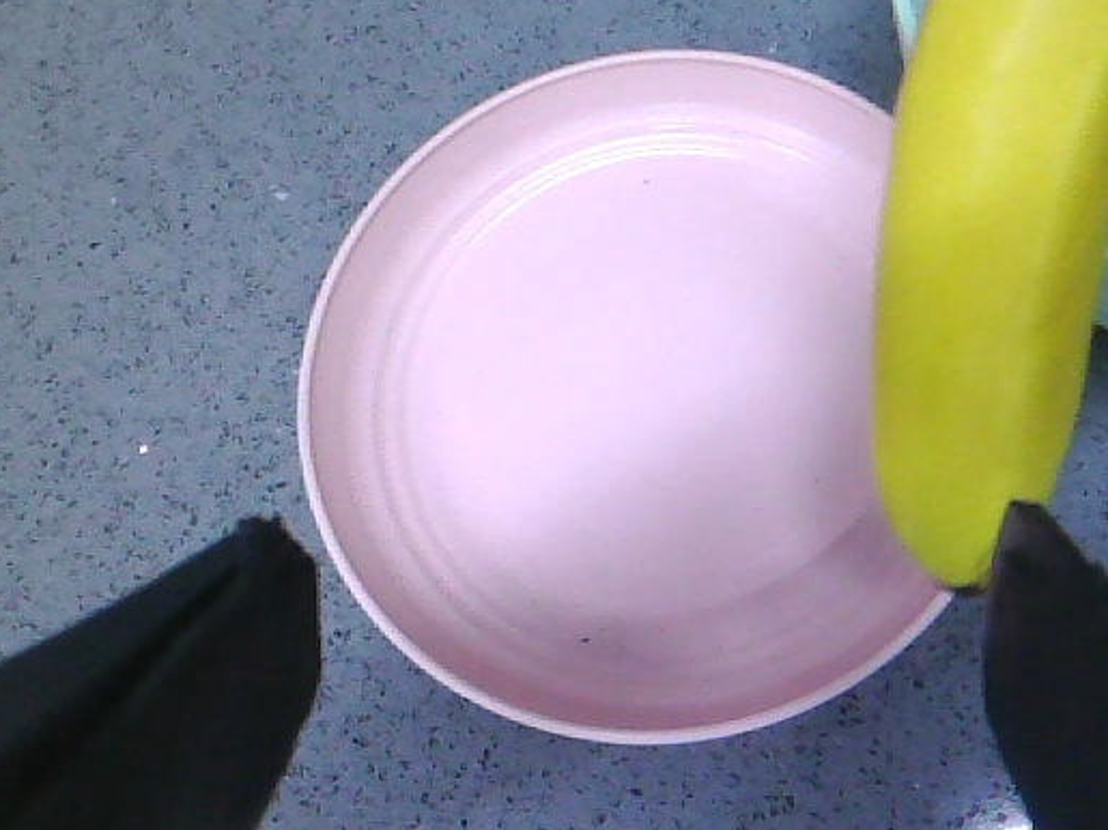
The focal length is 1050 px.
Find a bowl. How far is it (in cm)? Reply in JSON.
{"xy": [588, 463], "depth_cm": 30.1}
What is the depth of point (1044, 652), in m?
0.095
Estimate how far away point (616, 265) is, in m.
0.322
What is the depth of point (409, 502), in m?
0.297
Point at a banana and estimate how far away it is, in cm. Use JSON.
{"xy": [1061, 7], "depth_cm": 13.5}
